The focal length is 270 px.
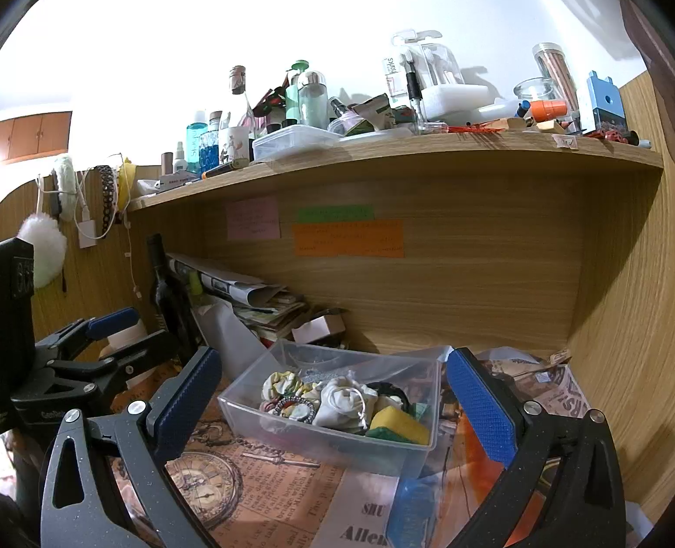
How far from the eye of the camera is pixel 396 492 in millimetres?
213

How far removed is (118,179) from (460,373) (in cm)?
55.4

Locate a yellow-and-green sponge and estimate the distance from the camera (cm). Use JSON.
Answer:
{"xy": [400, 423], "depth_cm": 22.9}

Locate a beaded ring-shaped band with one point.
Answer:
(295, 408)

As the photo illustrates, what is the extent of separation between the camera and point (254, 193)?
0.450 metres

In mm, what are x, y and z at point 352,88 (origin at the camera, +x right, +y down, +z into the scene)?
(27, -324, 388)

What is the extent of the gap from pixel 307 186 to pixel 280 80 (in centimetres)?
25.5

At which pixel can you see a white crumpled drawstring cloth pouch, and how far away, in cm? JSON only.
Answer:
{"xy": [347, 401], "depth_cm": 26.2}

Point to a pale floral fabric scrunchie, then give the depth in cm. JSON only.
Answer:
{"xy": [282, 386], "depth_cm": 33.4}

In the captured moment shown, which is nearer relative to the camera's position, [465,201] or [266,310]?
[465,201]

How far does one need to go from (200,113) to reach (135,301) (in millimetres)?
386

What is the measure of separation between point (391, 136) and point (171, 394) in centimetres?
22.2

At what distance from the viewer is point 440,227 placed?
0.397m

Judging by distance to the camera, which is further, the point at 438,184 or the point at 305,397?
the point at 438,184

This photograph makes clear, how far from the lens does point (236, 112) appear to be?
298mm

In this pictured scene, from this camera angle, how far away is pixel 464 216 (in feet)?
1.230

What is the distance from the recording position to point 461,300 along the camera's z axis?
0.411m

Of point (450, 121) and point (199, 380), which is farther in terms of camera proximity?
point (450, 121)

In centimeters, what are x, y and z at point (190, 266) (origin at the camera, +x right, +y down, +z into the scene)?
(-27.6, -1.5, 45.4)

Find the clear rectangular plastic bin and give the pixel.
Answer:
(330, 417)

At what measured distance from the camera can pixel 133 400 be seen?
342 millimetres

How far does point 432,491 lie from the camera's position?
0.206 meters
